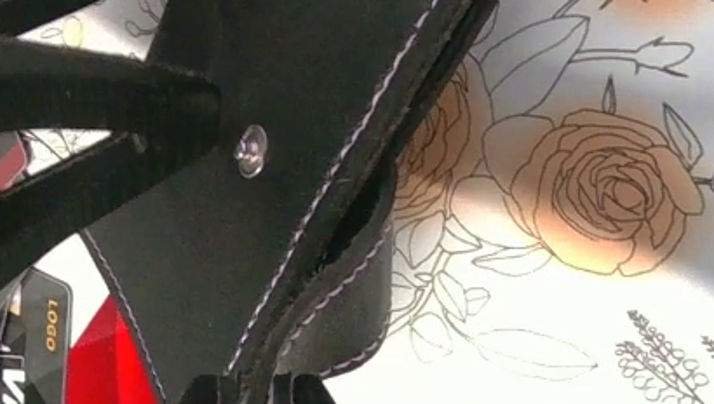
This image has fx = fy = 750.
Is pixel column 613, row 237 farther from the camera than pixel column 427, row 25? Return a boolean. true
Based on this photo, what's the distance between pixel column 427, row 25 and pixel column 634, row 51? 41 millimeters
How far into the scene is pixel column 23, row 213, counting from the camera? 119 millimeters
